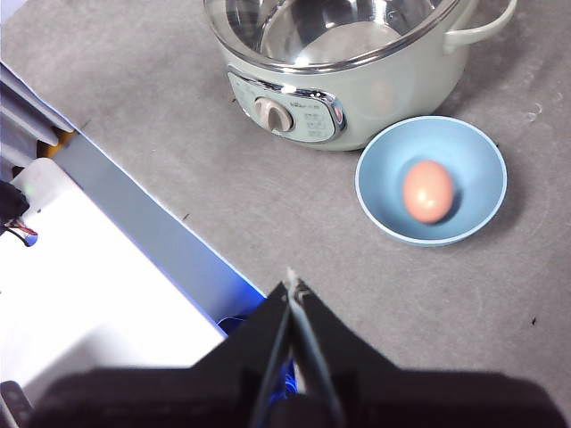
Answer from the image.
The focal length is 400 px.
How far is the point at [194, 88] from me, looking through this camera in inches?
20.3 inches.
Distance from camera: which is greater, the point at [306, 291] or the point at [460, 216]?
The point at [460, 216].
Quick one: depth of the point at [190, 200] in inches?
17.8 inches.
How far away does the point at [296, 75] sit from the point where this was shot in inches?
12.4 inches.
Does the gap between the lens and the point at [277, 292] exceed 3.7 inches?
Yes.
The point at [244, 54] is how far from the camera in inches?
13.2 inches.
